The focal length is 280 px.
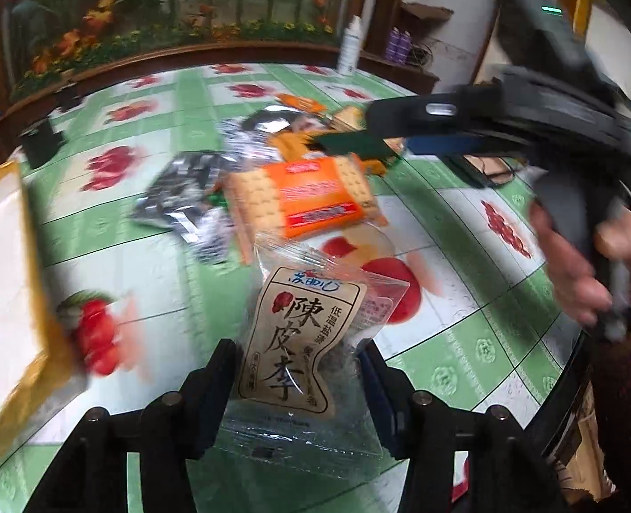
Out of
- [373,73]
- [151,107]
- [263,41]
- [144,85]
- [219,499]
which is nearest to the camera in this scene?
[219,499]

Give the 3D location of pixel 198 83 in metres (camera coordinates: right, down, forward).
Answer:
(-0.217, -0.340, 0.419)

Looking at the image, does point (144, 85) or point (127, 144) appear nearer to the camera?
point (127, 144)

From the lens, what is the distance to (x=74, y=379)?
0.297ft

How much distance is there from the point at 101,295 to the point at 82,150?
0.834ft

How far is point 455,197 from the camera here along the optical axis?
11.42 inches

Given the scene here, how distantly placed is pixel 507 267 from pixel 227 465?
289 millimetres

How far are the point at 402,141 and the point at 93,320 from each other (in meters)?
0.361

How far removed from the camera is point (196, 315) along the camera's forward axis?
147 millimetres

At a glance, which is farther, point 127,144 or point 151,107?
point 151,107

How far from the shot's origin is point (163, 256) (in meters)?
0.167

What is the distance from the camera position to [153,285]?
152mm

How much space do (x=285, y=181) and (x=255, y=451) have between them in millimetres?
167

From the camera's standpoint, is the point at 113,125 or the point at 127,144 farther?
the point at 113,125

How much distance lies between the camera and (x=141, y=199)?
170 millimetres

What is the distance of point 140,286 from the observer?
15.0 centimetres

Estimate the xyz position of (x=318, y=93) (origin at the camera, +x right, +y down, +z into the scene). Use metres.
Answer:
(0.011, -0.295, 0.436)

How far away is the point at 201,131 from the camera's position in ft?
0.932

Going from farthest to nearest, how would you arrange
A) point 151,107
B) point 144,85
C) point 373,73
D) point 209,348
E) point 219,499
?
point 373,73 > point 144,85 > point 151,107 > point 209,348 > point 219,499

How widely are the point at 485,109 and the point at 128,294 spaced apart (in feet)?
0.682

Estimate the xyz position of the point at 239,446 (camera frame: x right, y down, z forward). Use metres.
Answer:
(-0.035, 0.090, 0.104)

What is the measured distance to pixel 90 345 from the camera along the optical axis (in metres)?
0.117

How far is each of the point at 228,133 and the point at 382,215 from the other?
0.173m
